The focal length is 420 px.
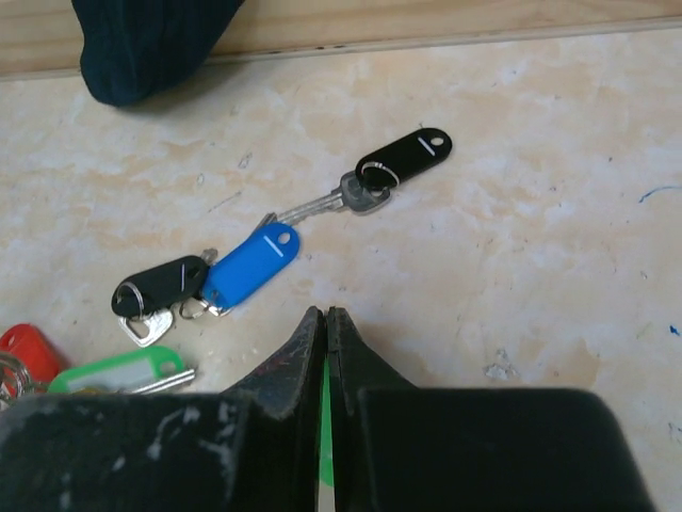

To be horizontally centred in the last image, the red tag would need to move right.
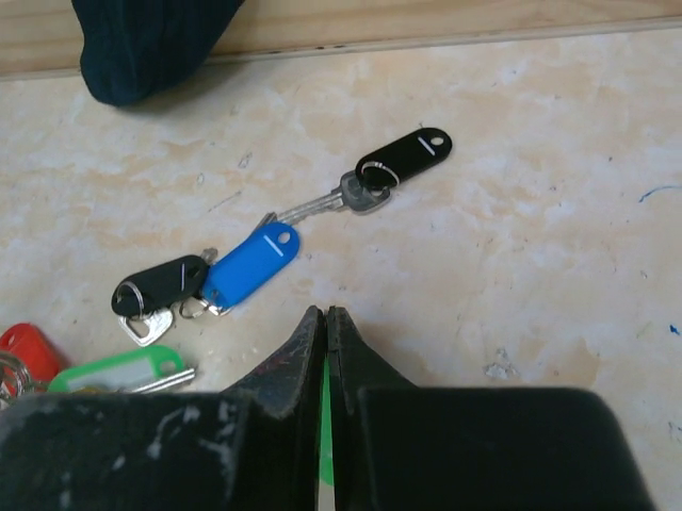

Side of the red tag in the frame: left.
